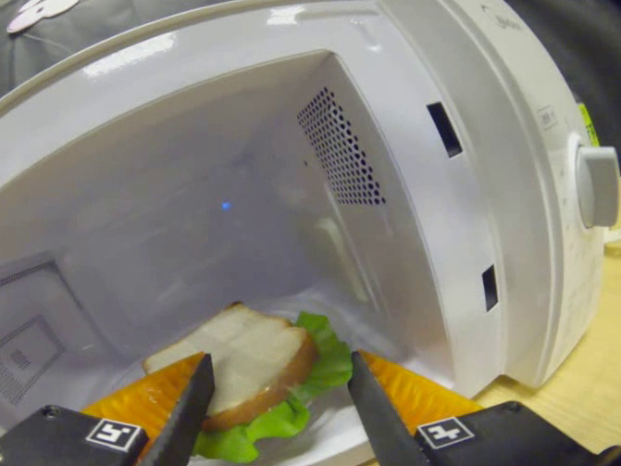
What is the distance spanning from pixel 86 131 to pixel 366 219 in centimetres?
12.5

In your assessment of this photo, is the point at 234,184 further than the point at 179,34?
Yes

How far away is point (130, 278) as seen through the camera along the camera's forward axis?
0.278 m

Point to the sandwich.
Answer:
(254, 371)

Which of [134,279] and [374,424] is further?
[134,279]

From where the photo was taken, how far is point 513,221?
101 millimetres

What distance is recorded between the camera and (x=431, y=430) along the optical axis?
0.214ft

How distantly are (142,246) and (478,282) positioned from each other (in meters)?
0.299

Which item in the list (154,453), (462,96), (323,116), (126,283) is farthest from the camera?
(126,283)

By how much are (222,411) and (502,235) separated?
0.151 meters

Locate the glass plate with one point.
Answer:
(317, 411)

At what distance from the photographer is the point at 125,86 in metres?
0.069

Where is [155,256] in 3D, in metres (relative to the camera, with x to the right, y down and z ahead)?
(-0.163, 0.027, 0.283)

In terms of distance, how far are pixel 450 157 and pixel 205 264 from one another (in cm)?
26.9

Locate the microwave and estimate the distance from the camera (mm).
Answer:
[489, 170], 99 mm

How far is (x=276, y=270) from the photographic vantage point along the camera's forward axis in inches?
12.56

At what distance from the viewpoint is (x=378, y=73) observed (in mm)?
93

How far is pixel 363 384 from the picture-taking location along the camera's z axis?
12.0 cm

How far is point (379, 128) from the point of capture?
0.097 meters

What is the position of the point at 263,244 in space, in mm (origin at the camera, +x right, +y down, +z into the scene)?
(-50, 13, 311)
